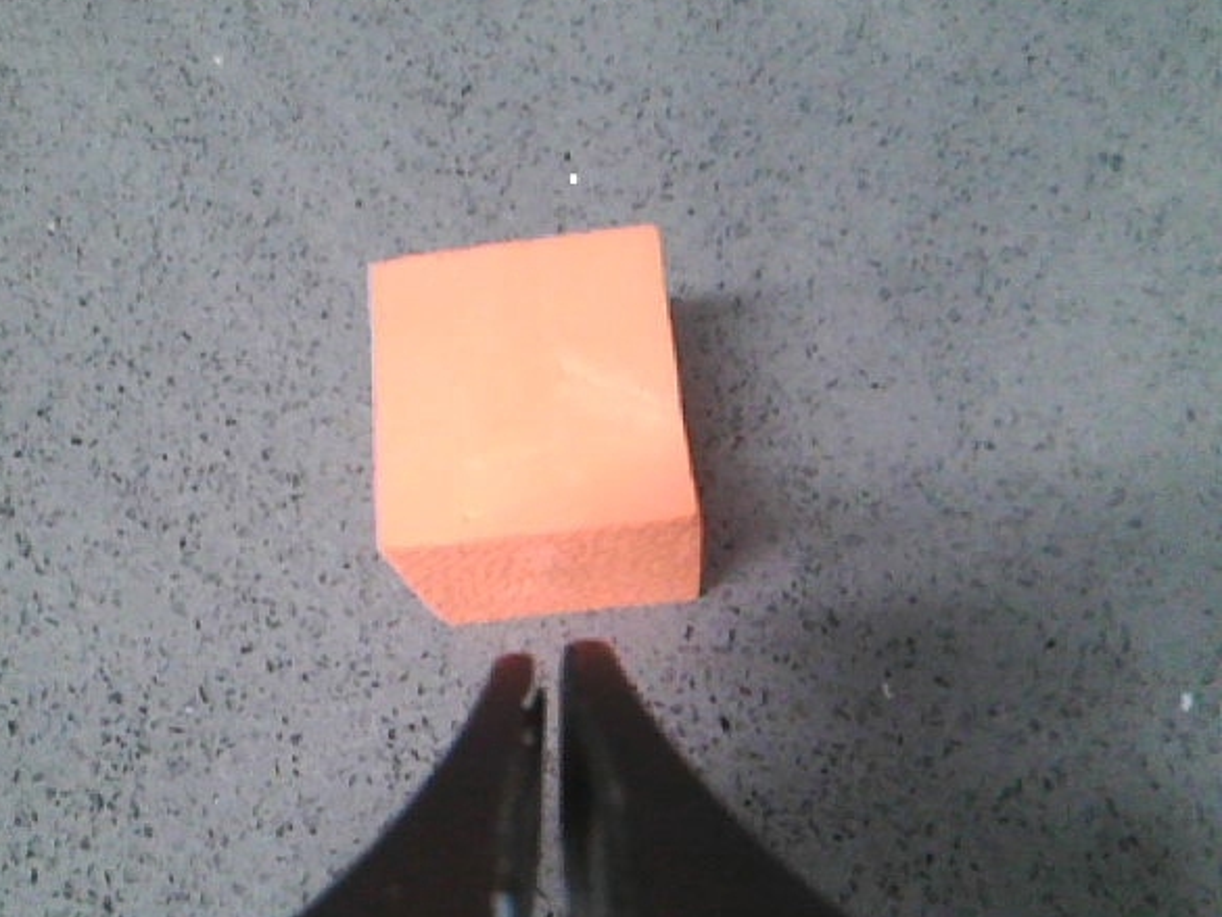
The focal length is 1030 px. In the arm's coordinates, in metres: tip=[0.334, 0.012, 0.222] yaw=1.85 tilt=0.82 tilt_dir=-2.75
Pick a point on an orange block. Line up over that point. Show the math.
Orange block: pixel (537, 491)
Going straight down, the gripper lands at: (639, 830)
Gap right in the image ≈ -0.012 m
Gap up in the image ≈ 0.051 m
Image right, in the arm's axes = (cos(yaw), sin(yaw)) = (cos(1.85), sin(1.85)) = (-0.276, 0.961)
Image up, in the arm's axes = (-sin(yaw), cos(yaw)) = (-0.961, -0.276)
Move = gap right × image right + gap up × image up = -0.012 × (-0.276, 0.961) + 0.051 × (-0.961, -0.276) = (-0.046, -0.026) m
New position = tip + move = (0.334, 0.012) + (-0.046, -0.026) = (0.288, -0.014) m
Length of the move = √((-0.046)² + (-0.026)²) = 0.053 m
Lined up to begin with (within 0.02 m)? 0.053 ≥ 0.02, so no
